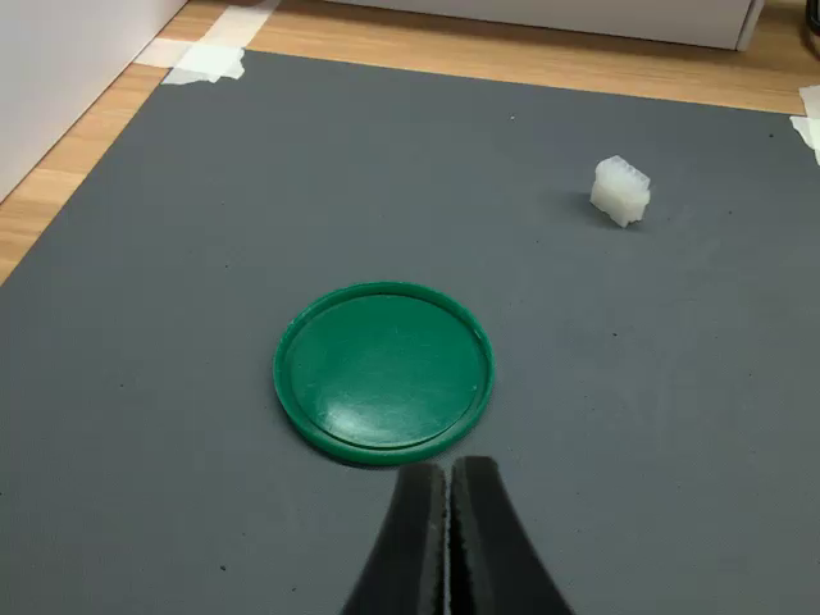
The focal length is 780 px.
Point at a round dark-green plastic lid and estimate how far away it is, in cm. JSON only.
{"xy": [382, 368], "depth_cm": 31.2}
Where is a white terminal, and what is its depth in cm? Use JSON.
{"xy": [622, 186], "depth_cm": 37.1}
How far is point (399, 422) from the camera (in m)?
0.294
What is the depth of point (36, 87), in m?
0.409
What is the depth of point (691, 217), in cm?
37.9
